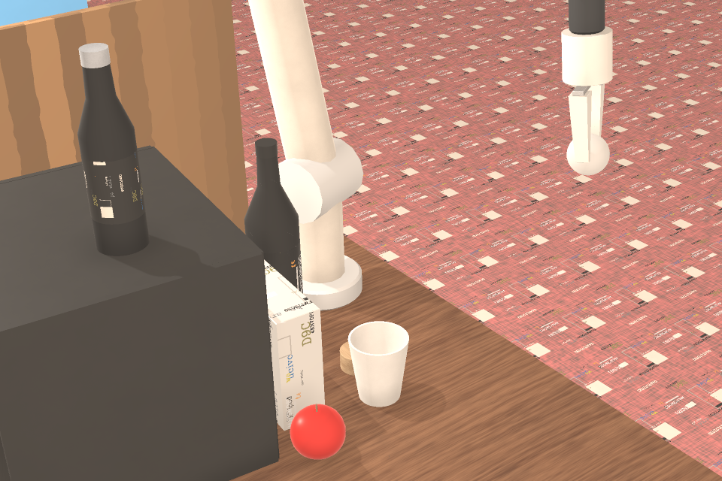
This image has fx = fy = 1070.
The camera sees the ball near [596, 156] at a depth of 129cm.
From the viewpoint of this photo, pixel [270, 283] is 139cm away.
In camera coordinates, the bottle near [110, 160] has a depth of 114cm.
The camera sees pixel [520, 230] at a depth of 316cm.
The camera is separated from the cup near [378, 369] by 138cm.
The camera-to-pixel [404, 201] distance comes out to 334cm.
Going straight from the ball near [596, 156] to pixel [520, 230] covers 188cm.
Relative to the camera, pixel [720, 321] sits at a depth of 271cm.
